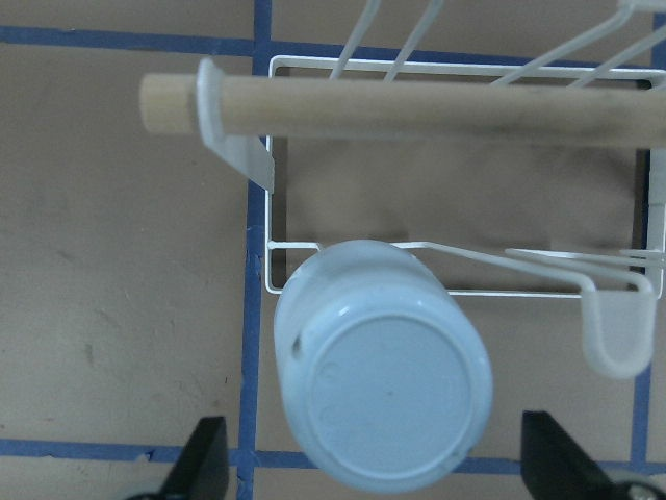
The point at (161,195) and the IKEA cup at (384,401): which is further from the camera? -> The point at (161,195)
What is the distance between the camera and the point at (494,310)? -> 28.6 cm
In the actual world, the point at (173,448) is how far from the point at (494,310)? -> 20.6 cm
